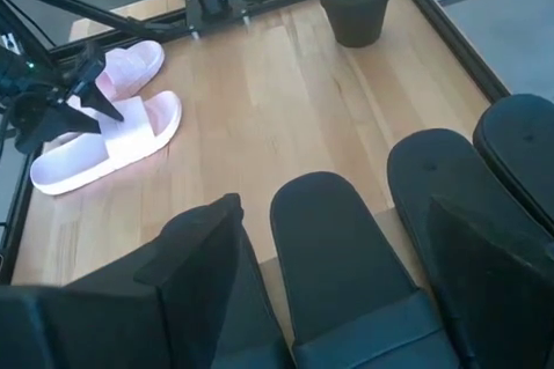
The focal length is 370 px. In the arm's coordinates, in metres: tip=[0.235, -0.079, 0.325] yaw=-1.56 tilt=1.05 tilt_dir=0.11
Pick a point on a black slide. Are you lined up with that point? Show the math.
Black slide: at (363, 315)
Going straight down, the gripper lands at: (359, 333)
Gap right in the picture ≈ 0.003 m
Gap up in the picture ≈ 0.009 m
Picture right, in the arm's axes = (cos(yaw), sin(yaw)) = (cos(-1.56), sin(-1.56)) = (0.011, -1.000)
Picture up, in the arm's axes = (-sin(yaw), cos(yaw)) = (1.000, 0.011)
Move = gap right × picture right + gap up × picture up = 0.003 × (0.011, -1.000) + 0.009 × (1.000, 0.011) = (0.009, -0.003) m
Target = tip + move = (0.235, -0.079) + (0.009, -0.003) = (0.244, -0.082) m
Length of the move = √(0.009² + (-0.003)²) = 0.009 m
Lined up (within 0.02 m)? 0.009 < 0.02, so yes
